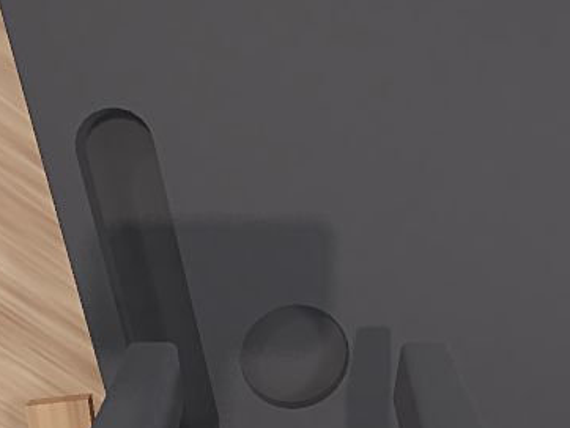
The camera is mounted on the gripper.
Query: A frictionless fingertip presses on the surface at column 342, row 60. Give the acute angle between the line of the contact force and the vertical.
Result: approximately 0°
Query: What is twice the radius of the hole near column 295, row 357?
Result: approximately 0.028 meters
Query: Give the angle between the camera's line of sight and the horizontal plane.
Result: approximately 81°
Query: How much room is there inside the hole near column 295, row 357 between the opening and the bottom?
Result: approximately 0.004 meters
